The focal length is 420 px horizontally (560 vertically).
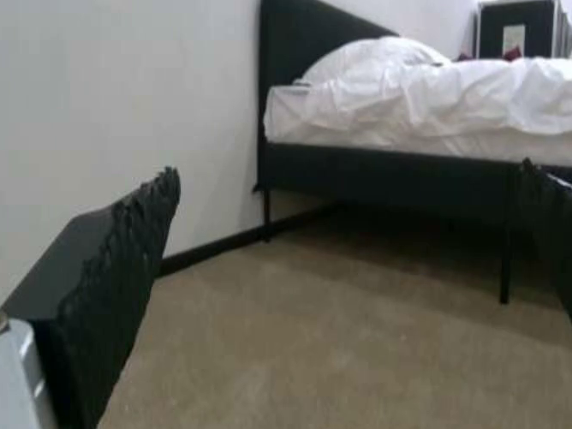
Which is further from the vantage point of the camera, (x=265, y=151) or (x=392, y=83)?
(x=265, y=151)

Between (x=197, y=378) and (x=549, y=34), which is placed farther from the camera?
(x=549, y=34)

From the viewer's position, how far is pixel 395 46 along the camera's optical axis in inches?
69.98

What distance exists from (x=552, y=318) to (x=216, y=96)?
1272 mm

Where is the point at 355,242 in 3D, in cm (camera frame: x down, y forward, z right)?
(9.3, 184.3, 31.3)

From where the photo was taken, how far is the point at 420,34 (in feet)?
10.439

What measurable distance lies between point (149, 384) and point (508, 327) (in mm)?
916

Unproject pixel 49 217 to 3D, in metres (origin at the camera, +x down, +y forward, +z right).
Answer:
(0.005, 1.198, -0.648)

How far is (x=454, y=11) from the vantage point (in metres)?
3.833

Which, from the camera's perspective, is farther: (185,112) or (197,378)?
(185,112)

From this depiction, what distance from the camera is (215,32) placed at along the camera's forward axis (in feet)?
5.226

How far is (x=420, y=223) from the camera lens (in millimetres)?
2092

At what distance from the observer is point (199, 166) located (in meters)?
1.589

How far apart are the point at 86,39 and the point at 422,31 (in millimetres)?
2701

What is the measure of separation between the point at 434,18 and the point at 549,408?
10.216 ft

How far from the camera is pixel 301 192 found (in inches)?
68.20

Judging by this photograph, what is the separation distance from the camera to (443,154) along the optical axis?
132.9cm

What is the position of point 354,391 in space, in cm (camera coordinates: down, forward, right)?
(28.2, 89.2, 14.8)

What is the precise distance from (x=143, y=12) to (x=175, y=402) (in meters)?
0.942

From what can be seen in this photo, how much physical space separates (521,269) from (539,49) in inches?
136.09

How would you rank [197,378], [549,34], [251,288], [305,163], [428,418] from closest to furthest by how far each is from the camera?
[428,418] → [197,378] → [251,288] → [305,163] → [549,34]

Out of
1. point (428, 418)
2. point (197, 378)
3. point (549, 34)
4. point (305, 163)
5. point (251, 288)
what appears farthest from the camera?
point (549, 34)

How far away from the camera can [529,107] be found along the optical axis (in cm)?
115.4
